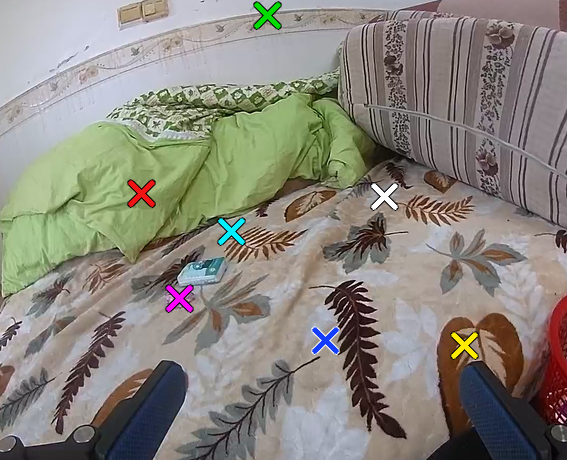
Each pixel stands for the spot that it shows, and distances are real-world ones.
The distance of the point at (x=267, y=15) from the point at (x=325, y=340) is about 1149 mm.
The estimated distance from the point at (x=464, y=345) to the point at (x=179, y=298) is 389 mm.
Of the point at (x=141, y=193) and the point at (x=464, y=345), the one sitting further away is the point at (x=141, y=193).
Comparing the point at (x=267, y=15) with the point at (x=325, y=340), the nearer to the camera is the point at (x=325, y=340).
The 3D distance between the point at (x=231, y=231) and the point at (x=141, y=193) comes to 236 mm.
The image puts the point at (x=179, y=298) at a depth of 463 mm.
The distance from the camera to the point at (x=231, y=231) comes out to 689 mm.
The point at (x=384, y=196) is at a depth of 655 mm.
